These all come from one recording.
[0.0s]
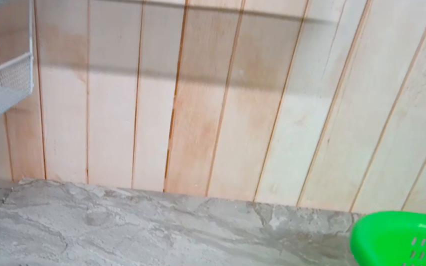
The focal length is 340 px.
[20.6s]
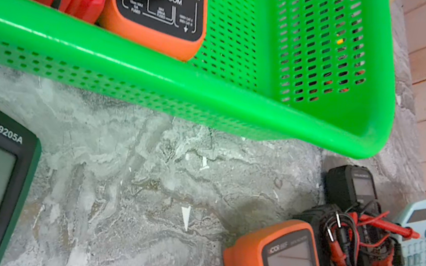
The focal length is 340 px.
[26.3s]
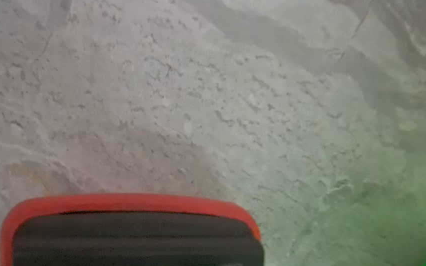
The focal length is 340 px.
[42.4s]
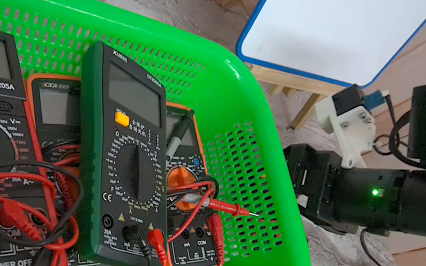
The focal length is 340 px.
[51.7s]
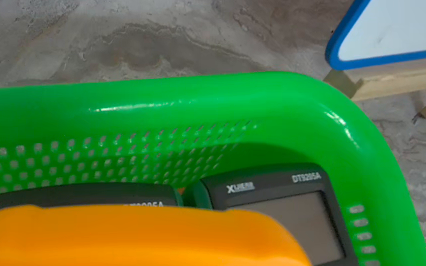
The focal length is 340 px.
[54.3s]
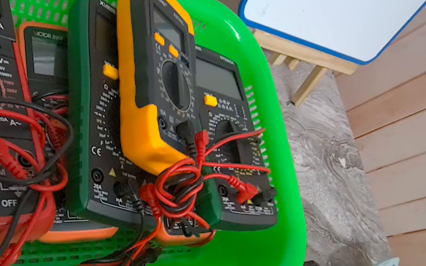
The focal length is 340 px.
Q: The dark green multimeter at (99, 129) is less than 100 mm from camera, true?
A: No
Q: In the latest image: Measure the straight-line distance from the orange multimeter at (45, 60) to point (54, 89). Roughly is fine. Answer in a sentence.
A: That's roughly 28 mm.
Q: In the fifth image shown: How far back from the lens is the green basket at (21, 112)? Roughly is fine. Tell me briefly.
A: Roughly 117 mm.
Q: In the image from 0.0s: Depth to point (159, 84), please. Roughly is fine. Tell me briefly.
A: Maybe 455 mm.
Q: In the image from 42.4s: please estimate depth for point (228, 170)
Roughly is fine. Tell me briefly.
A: Estimated at 382 mm.
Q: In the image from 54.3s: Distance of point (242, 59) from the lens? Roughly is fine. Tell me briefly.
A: Looks like 374 mm.
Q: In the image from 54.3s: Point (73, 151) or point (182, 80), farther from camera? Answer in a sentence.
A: Point (182, 80) is further.
